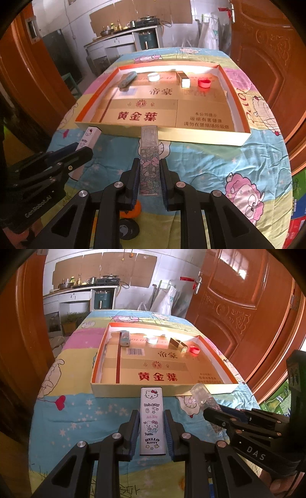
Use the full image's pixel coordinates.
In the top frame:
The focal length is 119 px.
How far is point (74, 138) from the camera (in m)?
0.21
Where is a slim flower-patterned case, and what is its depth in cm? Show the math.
Location: (149, 166)
Endpoints: (139, 160), (159, 160)
Size in the image = 159 − 139 = 20 px
Physical size ≈ 2.0 cm
Depth = focal length × physical size ÷ size in the image = 119 × 2.0 ÷ 20 = 11.9 cm
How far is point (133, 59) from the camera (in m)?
0.44
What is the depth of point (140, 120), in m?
0.21
